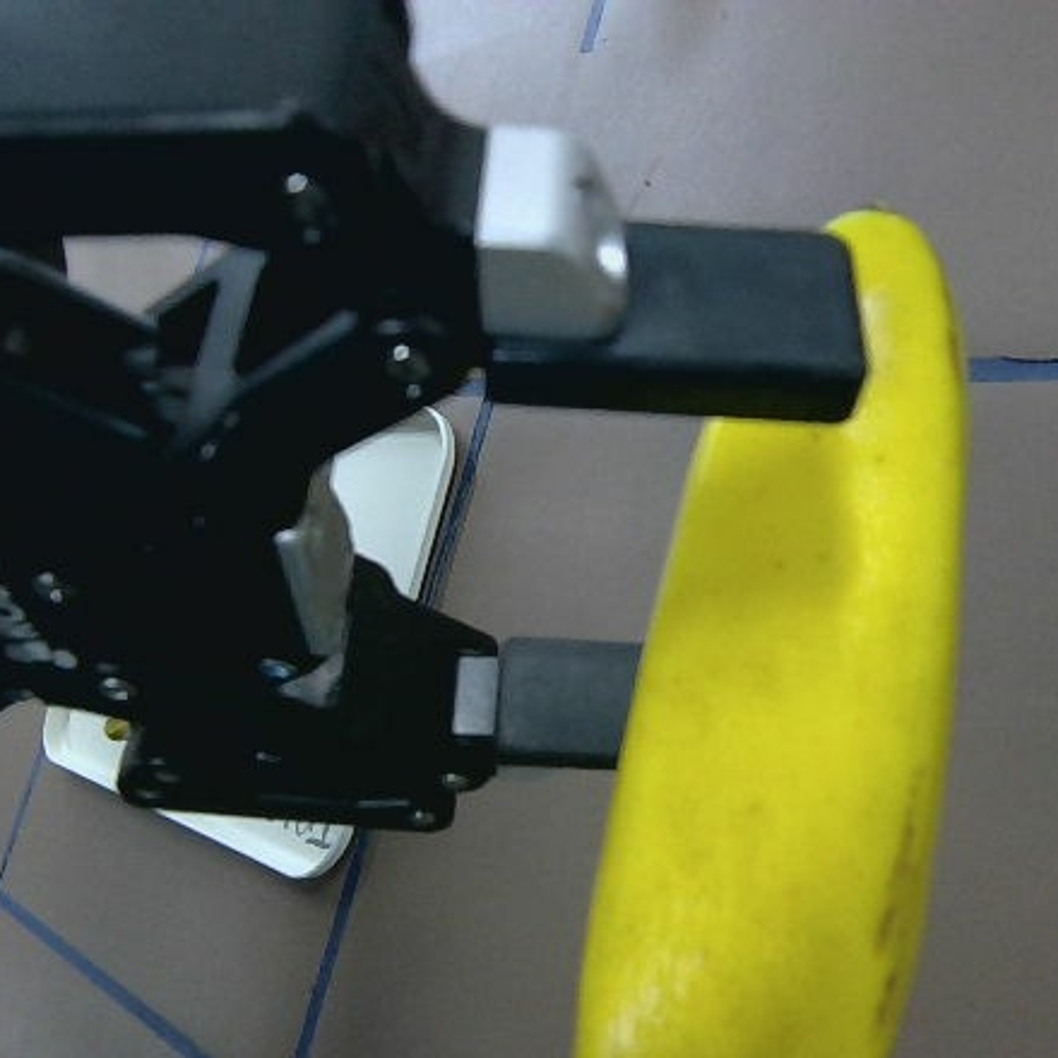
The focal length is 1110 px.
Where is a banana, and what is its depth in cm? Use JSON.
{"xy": [758, 919], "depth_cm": 11.8}
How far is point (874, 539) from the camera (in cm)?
12.9
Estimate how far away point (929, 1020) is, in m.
0.37
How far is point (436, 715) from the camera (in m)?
0.20
